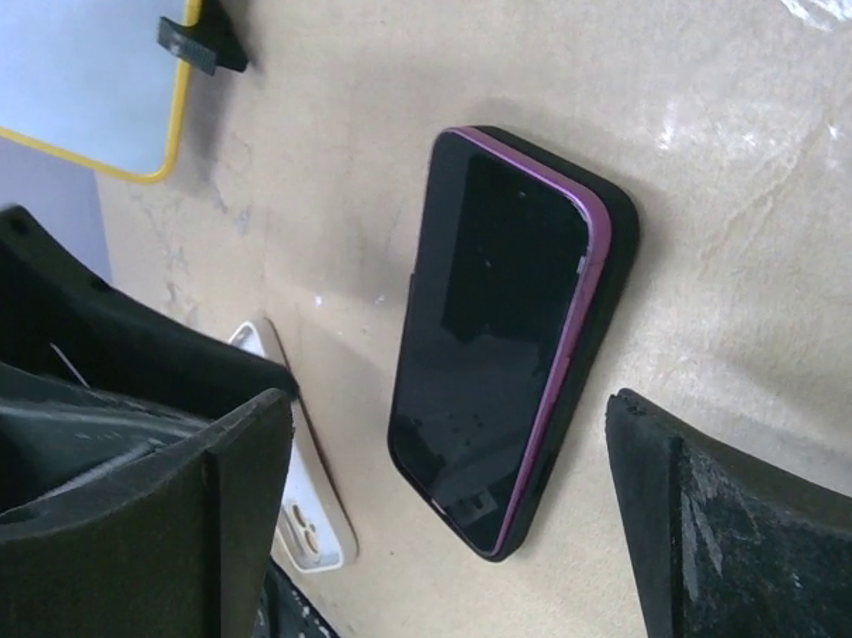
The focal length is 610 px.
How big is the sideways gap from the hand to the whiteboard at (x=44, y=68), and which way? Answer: 21.0 centimetres left.
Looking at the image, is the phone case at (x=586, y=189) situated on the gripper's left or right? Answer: Right.
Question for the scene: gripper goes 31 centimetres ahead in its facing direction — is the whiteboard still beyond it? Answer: No.
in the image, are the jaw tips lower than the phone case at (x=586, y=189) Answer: Yes.
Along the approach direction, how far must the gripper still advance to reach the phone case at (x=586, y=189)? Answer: ~5.0 centimetres.
